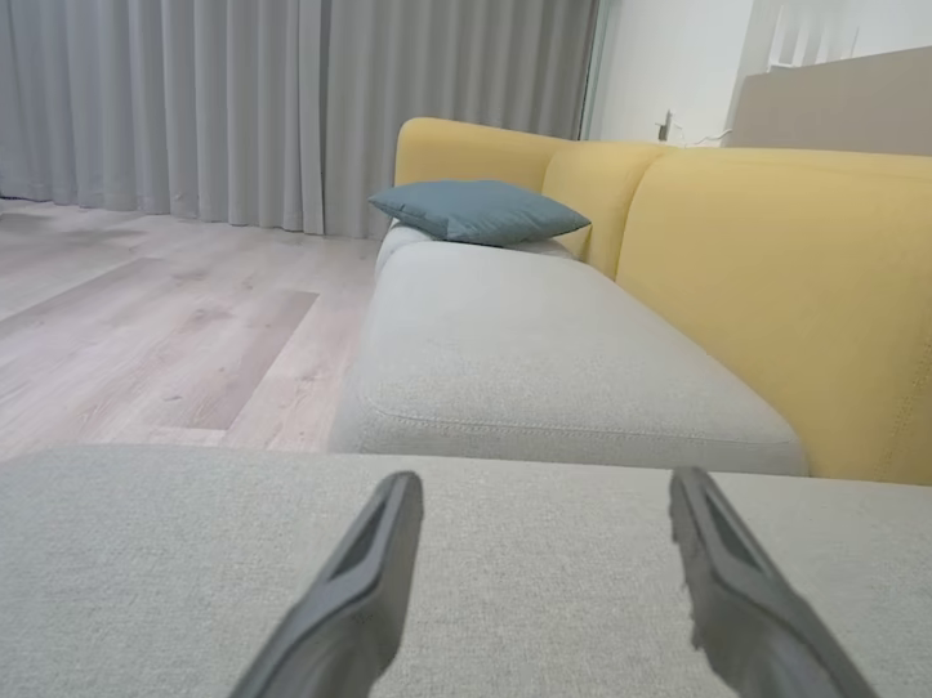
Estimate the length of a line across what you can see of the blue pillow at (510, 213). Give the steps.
Actual span ≈ 56.0 cm
Endpoints: (386, 213), (578, 213)
Apparent span = 578 - 386 = 192 px
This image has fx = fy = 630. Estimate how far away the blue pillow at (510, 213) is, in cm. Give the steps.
Depth = focal length * actual span / apparent span = 630 * 56.0 / 192 = 183.8 cm
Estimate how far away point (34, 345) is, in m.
1.519
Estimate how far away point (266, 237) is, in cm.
325.9
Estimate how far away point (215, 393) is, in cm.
142.3
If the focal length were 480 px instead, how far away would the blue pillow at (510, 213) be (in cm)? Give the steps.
Depth = focal length * actual span / apparent span = 480 * 56.0 / 192 = 140.0 cm
